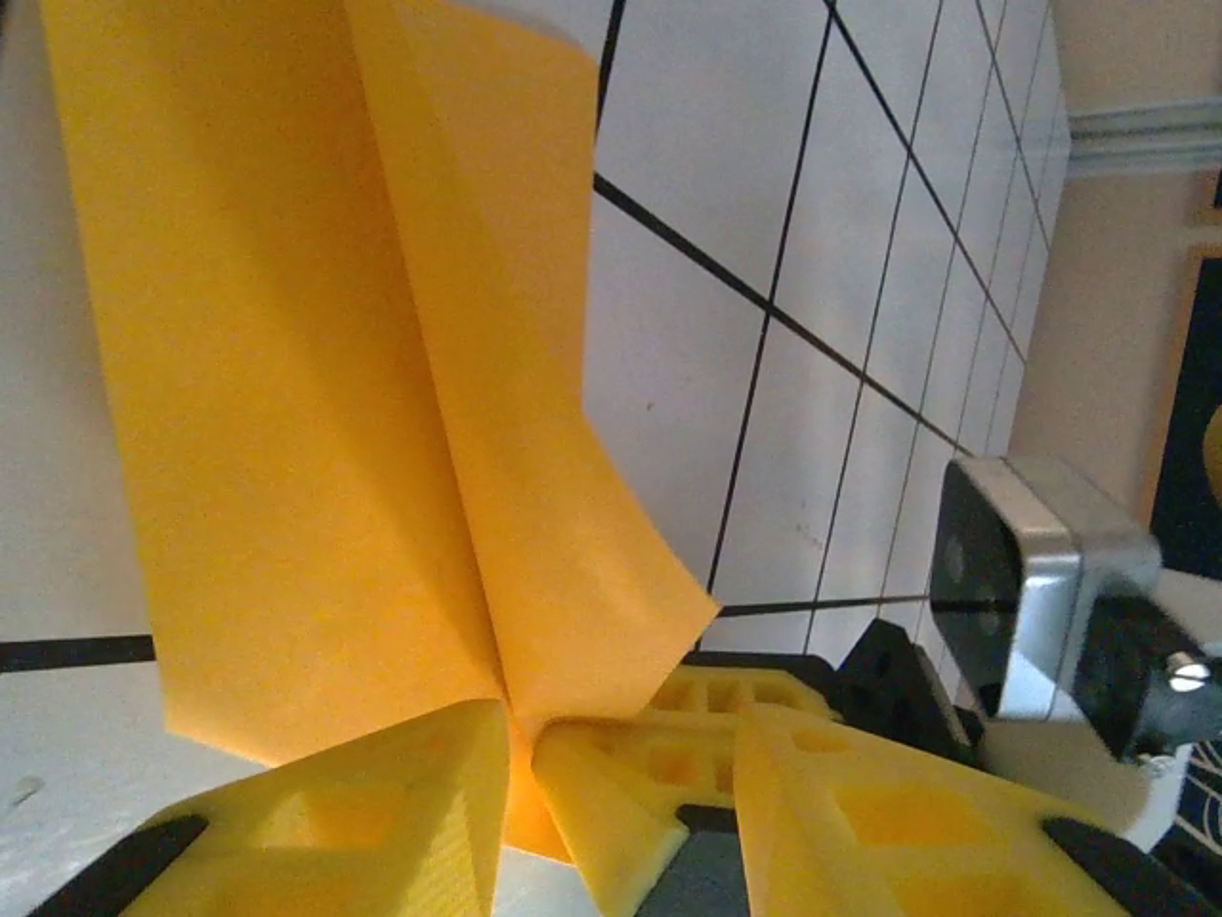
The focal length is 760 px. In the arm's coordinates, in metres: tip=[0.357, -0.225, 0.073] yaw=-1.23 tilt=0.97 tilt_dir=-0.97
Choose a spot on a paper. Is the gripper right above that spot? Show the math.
Paper: at (333, 191)
Where the gripper would land: (325, 612)
Error right in the image ≈ 0.007 m
Error up in the image ≈ 0.068 m
Image right, in the arm's axes = (cos(yaw), sin(yaw)) = (cos(-1.23), sin(-1.23)) = (0.334, -0.942)
Image up, in the arm's axes = (-sin(yaw), cos(yaw)) = (0.942, 0.334)
Move = error right × image right + error up × image up = 0.007 × (0.334, -0.942) + 0.068 × (0.942, 0.334) = (0.066, 0.016) m
Goal = tip + move = (0.357, -0.225) + (0.066, 0.016) = (0.423, -0.209) m
Length of the move = √(0.066² + 0.016²) = 0.068 m
Lined up (within 0.02 m)? 0.068 ≥ 0.02, so no
